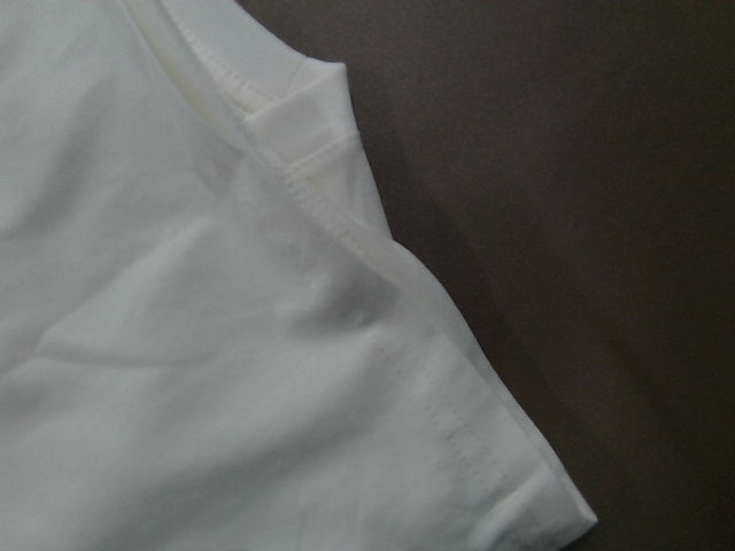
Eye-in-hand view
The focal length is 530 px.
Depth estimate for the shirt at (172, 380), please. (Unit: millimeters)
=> ~167 millimeters
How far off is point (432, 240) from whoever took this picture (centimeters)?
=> ~17.2 centimeters
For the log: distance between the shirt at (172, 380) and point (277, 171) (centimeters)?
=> ~7.3 centimeters
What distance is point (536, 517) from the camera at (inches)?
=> ~6.4 inches
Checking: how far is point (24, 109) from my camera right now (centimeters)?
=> ~17.2 centimeters
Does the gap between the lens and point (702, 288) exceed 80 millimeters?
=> yes
